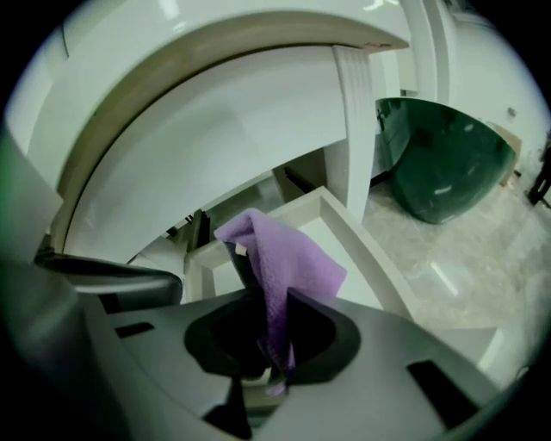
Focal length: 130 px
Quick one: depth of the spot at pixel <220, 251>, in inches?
7.8 inches
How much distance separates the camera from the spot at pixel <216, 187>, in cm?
10.3 centimetres
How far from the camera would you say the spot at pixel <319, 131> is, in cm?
10.2 centimetres
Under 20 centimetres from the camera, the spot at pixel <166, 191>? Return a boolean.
true
